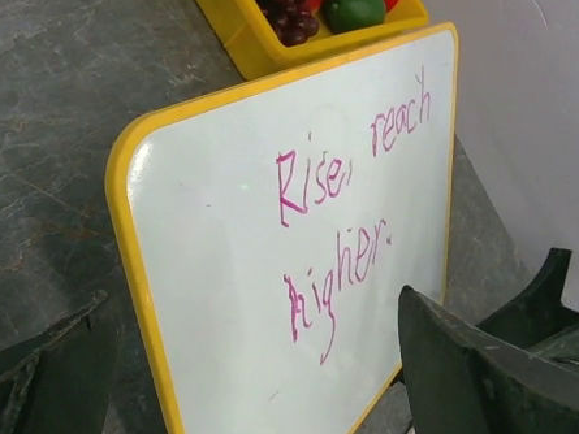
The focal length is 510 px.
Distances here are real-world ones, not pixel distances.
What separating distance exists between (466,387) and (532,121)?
2.495ft

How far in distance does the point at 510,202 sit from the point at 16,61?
2.330ft

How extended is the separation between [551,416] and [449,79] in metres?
0.394

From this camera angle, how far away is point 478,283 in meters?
0.669

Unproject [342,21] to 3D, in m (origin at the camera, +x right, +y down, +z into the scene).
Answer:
(0.064, -0.237, 0.630)

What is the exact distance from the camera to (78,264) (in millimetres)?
324

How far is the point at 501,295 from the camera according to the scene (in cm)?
69.8

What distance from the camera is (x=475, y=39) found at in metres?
0.781

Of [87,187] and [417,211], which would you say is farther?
[417,211]

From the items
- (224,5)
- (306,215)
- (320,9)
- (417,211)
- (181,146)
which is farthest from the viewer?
(320,9)

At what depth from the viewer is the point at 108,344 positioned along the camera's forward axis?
0.133m

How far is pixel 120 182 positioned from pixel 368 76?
0.623ft

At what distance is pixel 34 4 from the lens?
0.378 m

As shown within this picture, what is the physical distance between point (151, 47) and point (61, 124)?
0.126 meters

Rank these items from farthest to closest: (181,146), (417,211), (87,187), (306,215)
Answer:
1. (417,211)
2. (87,187)
3. (306,215)
4. (181,146)

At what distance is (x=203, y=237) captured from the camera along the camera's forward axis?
8.31 inches

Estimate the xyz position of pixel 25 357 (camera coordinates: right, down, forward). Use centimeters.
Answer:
(-5.2, 2.8, 9.6)

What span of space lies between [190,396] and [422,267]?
28.6 cm

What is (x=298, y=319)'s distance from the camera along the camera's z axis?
29.0 centimetres

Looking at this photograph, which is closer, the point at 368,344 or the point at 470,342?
the point at 470,342

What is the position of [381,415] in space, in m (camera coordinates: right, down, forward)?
(0.084, 0.180, 0.459)

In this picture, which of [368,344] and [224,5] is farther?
[224,5]

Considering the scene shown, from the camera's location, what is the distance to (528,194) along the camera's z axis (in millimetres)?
794
